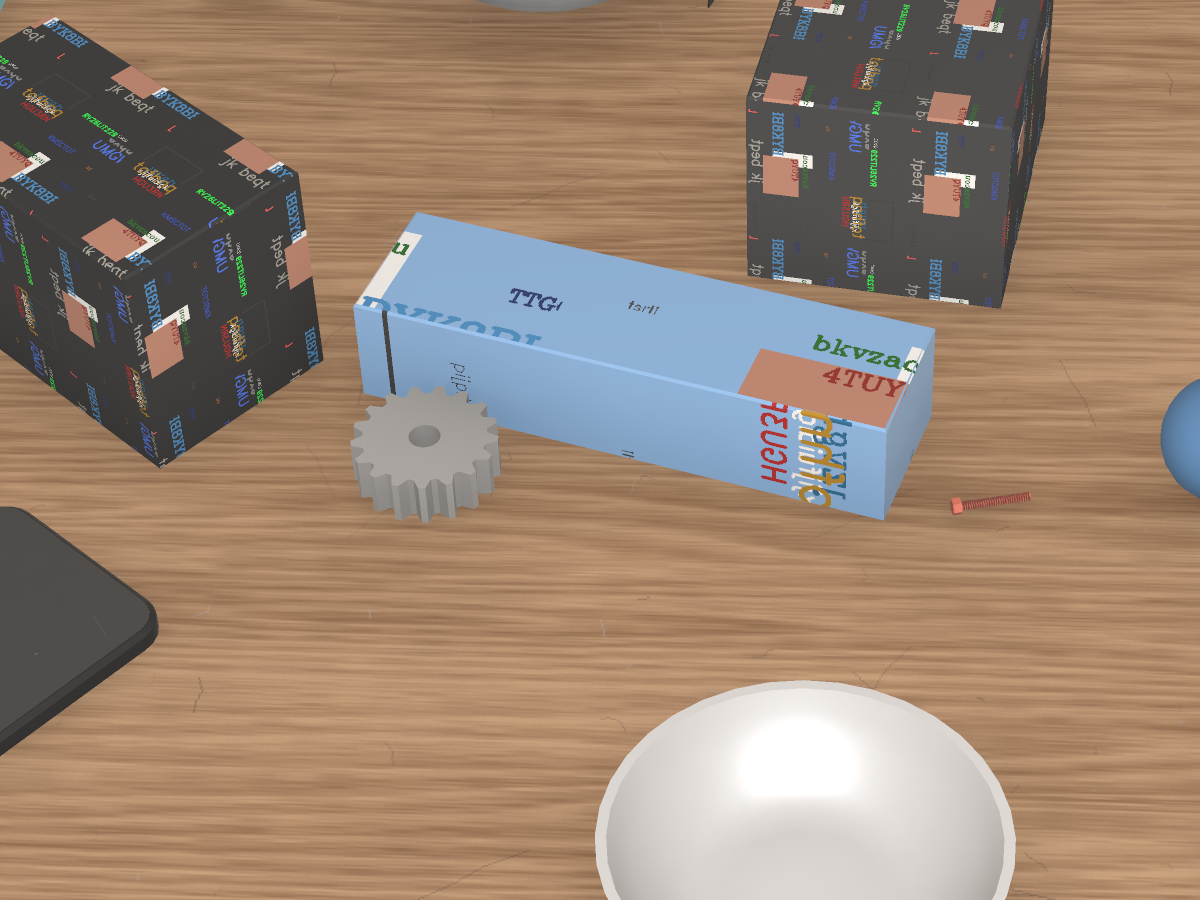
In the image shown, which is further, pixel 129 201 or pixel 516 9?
pixel 516 9

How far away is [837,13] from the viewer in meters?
1.019

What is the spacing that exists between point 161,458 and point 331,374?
6.5 cm

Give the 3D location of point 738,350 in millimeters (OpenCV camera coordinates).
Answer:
(42, -30, 958)

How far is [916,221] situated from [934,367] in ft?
0.155

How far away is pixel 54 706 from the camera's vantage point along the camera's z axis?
35.79 inches

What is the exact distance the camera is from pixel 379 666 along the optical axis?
0.923 metres

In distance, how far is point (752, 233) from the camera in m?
1.028

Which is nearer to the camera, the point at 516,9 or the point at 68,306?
the point at 68,306

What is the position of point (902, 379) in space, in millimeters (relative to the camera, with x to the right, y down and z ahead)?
(91, -21, 946)

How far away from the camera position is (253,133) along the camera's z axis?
3.634ft

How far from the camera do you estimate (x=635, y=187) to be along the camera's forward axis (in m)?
1.078

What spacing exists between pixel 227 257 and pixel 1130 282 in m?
0.297

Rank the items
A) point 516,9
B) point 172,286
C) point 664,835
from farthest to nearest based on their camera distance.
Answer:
1. point 516,9
2. point 172,286
3. point 664,835

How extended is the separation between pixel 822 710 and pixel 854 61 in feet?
0.771

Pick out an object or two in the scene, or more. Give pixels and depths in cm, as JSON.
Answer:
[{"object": "gear", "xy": [426, 454], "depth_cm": 96.5}]

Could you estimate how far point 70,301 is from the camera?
0.968 meters

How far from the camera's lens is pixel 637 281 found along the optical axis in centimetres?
98.3
